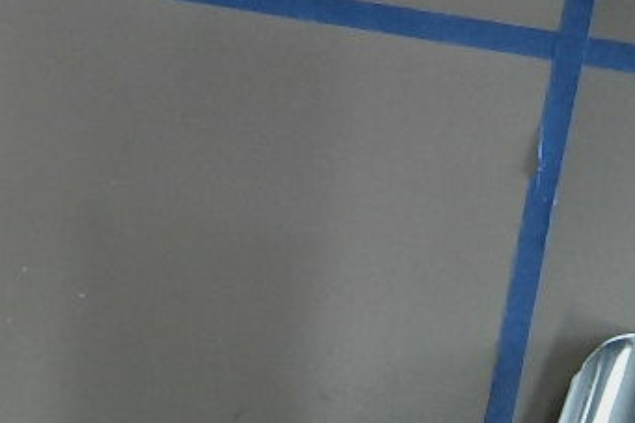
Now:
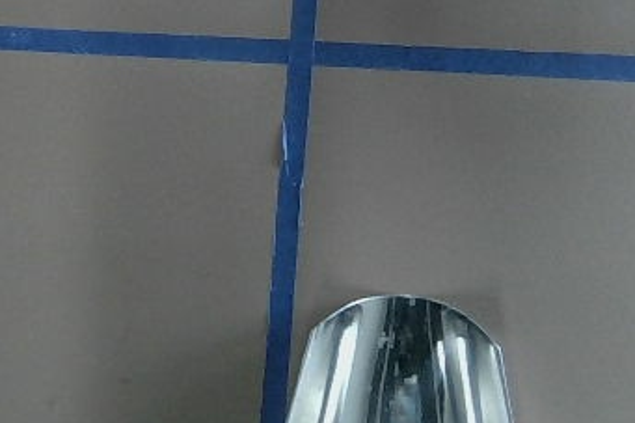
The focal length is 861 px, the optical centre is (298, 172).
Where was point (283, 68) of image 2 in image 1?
[548, 63]
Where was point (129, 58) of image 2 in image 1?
[365, 33]
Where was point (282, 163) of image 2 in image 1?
[534, 173]
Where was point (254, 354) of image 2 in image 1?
[478, 383]
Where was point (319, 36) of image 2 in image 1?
[594, 31]
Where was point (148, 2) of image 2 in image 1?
out of view
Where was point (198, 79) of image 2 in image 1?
[445, 66]
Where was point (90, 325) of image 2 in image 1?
[291, 333]
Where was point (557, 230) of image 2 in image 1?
out of view
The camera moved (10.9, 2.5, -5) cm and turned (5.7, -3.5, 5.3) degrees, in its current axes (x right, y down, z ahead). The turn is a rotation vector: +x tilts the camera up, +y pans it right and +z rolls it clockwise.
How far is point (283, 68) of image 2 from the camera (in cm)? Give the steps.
Match in image 1: (548, 63)
Lens distortion: small
Without the rotation = (548, 63) rotated by (-5.7, 3.5, -5.3) degrees = (596, 123)
Disparity in x = 596 - 283 = 313 px
Pixels from centre = 596 - 298 = 298 px
Depth = (focal length · move right - pixels from centre · move ahead) / disparity = (861 · 10.9 - 298 · (-5)) / 313 = (9384.9 - (-1490)) / 313 = 10874.9 / 313 = 34.7 cm
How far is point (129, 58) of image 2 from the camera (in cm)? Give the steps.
Match in image 1: (365, 33)
Lens distortion: small
Without the rotation = (365, 33) rotated by (-5.7, 3.5, -5.3) degrees = (408, 111)
Disparity in x = 408 - 129 = 279 px
Pixels from centre = 408 - 298 = 110 px
Depth = (focal length · move right - pixels from centre · move ahead) / disparity = (861 · 10.9 - 110 · (-5)) / 279 = (9384.9 - (-550)) / 279 = 9934.9 / 279 = 35.6 cm
